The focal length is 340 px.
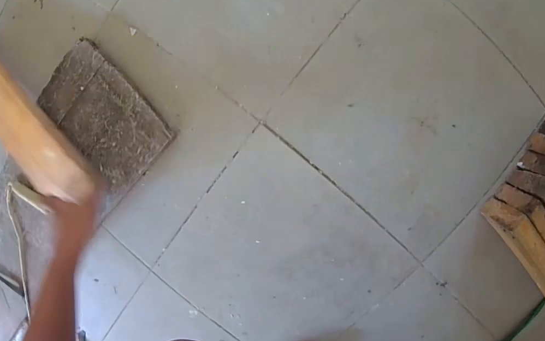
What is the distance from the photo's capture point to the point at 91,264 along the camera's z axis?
533 millimetres

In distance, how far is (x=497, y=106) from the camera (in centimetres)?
37.7

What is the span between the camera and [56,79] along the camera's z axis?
17.56 inches

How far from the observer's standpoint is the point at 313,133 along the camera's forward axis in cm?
42.9

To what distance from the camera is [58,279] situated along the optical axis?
295mm

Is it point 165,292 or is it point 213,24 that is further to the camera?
point 165,292

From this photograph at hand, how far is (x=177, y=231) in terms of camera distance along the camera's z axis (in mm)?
485

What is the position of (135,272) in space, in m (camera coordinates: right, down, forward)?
(-0.230, 0.171, 0.515)

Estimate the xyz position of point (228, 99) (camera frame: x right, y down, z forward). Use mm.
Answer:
(-57, -95, 437)

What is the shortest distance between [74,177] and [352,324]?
0.468 m

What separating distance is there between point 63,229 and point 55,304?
0.098m

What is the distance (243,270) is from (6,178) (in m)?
0.496

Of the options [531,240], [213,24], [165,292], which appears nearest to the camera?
[531,240]

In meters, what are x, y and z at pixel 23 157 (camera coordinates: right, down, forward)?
(-0.398, -0.030, 0.434)

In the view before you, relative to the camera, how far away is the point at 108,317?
1.803ft

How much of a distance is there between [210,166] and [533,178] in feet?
1.422

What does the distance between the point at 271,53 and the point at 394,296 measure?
1.252 feet

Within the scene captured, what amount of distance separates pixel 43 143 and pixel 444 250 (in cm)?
60.3

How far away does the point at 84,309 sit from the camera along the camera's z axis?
564 mm

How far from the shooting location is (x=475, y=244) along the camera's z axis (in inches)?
16.13

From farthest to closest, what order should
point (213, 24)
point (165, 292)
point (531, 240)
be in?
1. point (165, 292)
2. point (213, 24)
3. point (531, 240)
